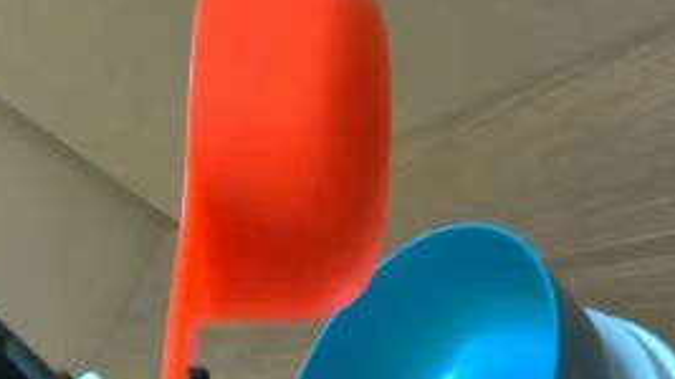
Input: Say the depth of point column 266, row 175. Reply in plain English.
Output: 9.7 centimetres or so.
Input: Could you estimate how far point column 585, row 228 is from the camera? Reply in plain English.
Output: It's about 49.3 centimetres away.
Input: Find the depth of point column 446, row 165. Reply in plain English.
Output: 65.1 centimetres from the camera.
Input: How distant is point column 585, row 228 from point column 104, row 51? Reply in plain English.
Output: Around 47.8 centimetres.
Input: What is the Euclidean distance between point column 446, row 165 and point column 266, row 175? Reply in plain English.
Output: My estimate is 56.1 centimetres.
Input: Kindly provide the distance between point column 147, row 274 and point column 605, row 304. Reply in plain English.
Output: Roughly 72.9 centimetres in a straight line.
